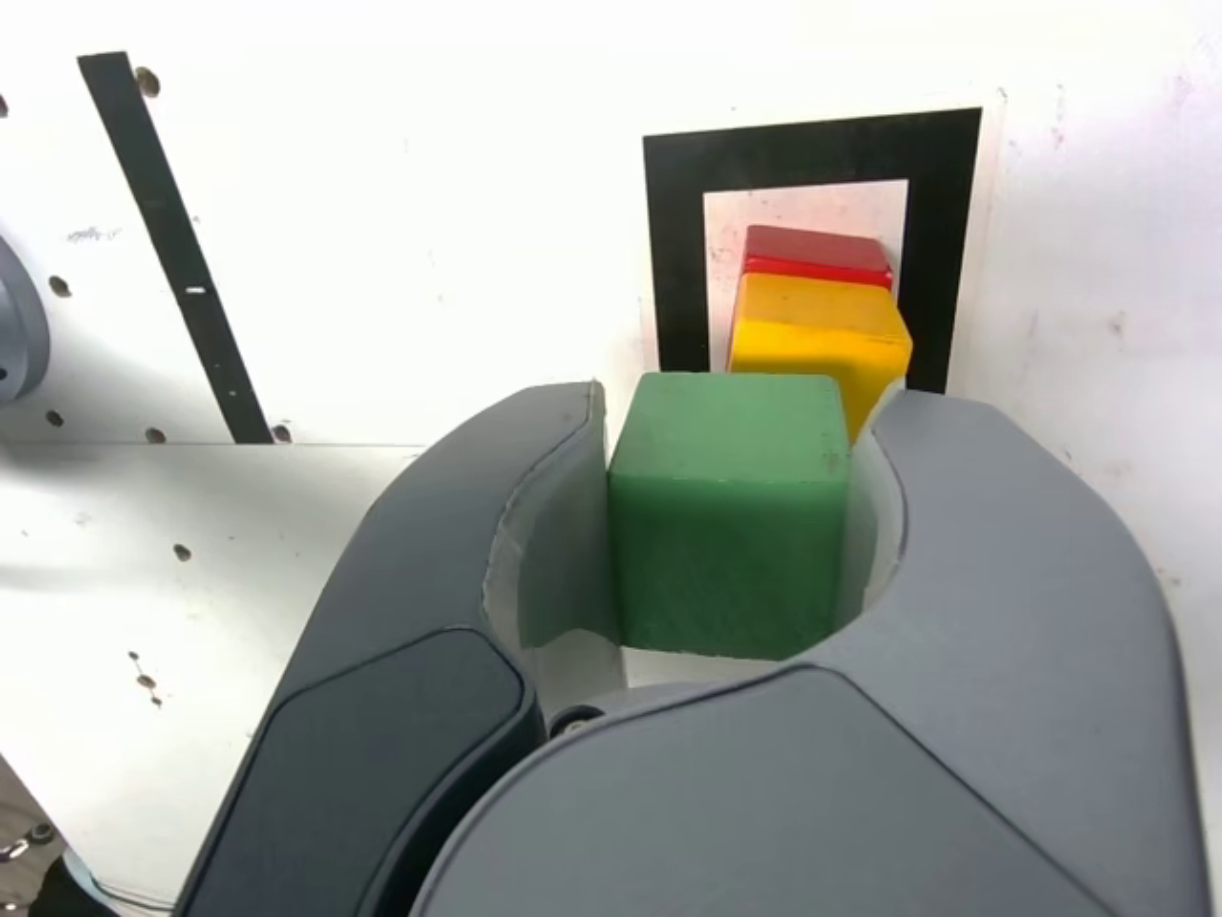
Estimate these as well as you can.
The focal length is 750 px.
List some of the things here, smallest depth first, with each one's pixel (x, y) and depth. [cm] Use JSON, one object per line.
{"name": "yellow cube", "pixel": [854, 335], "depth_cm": 16.7}
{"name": "red cube", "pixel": [768, 249], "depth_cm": 21.3}

